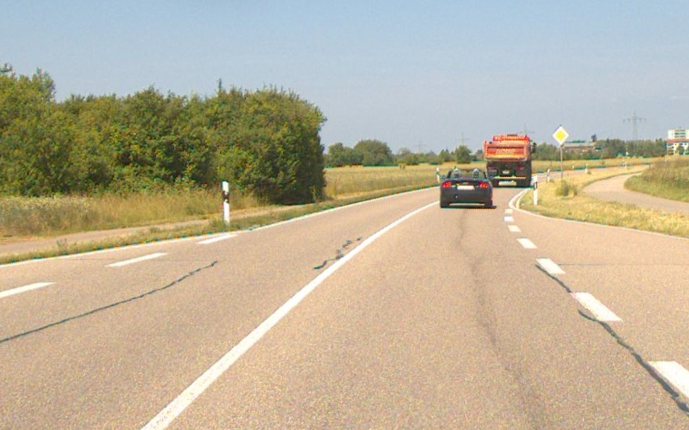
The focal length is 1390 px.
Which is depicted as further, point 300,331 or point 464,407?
point 300,331

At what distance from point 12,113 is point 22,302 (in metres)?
44.0

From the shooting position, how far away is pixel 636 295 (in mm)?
16409

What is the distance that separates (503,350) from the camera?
11488 millimetres

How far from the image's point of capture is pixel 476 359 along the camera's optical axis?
36.0 ft

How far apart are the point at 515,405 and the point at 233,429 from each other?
1.92m

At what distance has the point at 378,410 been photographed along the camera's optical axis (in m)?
8.77

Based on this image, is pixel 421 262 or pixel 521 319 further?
pixel 421 262

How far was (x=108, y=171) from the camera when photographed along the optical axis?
6021 cm

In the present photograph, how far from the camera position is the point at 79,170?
57.9 m

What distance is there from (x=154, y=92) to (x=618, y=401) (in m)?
57.0

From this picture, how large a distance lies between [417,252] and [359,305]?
9.13 meters

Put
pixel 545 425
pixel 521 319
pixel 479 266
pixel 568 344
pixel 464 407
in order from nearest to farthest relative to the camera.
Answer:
pixel 545 425 → pixel 464 407 → pixel 568 344 → pixel 521 319 → pixel 479 266

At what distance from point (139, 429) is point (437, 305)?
7.39 metres

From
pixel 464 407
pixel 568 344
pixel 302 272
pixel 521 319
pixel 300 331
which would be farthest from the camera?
pixel 302 272

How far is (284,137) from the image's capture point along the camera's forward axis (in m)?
72.0

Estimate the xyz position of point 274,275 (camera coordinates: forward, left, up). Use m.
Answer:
(18.84, 0.94, -0.78)

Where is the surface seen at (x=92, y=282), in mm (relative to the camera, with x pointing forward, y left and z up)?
(18144, 3202, -815)

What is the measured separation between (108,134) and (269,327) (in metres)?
51.2

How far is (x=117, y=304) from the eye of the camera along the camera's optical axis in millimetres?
15246

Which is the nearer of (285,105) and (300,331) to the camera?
(300,331)

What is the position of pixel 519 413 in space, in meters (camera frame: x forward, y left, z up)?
(8.63, -1.08, -1.17)

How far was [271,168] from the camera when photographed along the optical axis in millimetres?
70409
